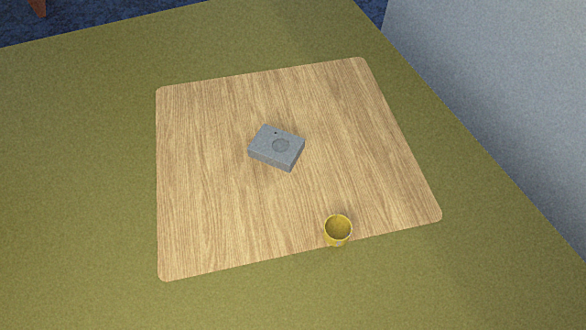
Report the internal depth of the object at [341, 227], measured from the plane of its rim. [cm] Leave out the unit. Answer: 2.0
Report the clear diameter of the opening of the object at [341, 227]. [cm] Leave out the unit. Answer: 3.3
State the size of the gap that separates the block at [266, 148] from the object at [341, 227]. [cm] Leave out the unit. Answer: 9.4
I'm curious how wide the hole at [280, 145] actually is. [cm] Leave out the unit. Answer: 2.7
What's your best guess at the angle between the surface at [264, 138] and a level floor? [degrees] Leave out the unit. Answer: 0
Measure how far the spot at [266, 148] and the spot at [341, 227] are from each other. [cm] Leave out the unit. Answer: 15.7
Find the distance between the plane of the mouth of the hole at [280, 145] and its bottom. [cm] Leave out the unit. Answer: 0.5
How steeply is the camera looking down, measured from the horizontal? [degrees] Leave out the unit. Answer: 58
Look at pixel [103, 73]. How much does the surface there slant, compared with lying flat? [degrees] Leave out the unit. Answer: 0
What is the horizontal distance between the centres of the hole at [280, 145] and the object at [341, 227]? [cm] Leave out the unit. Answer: 15.1
